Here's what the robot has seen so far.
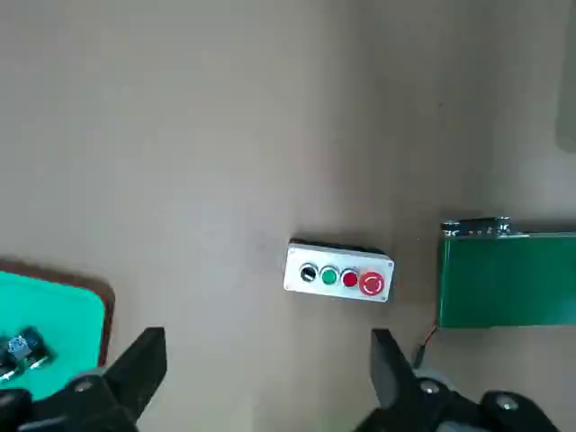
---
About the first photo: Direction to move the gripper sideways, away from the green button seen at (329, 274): left.
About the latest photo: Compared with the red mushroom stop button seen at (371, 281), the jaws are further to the left in the image.
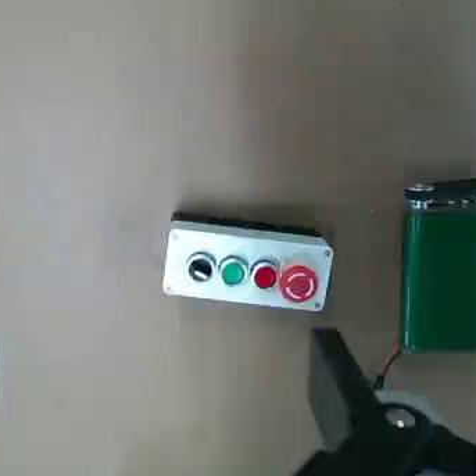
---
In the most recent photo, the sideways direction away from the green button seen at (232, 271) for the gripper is left.
